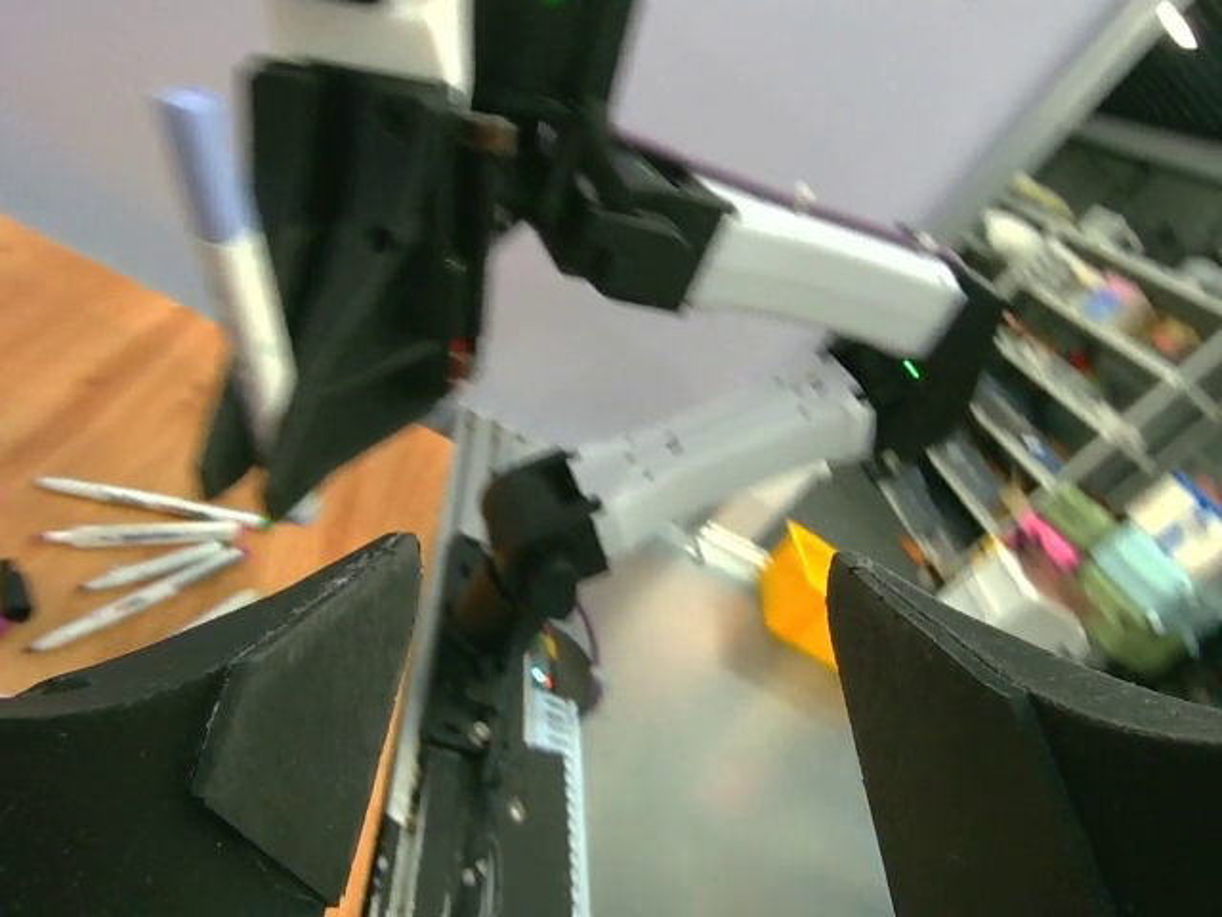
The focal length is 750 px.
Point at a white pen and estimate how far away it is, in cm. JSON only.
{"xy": [142, 600], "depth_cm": 40.1}
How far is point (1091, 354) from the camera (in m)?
3.874
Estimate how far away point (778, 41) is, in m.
0.625
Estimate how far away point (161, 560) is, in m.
0.427
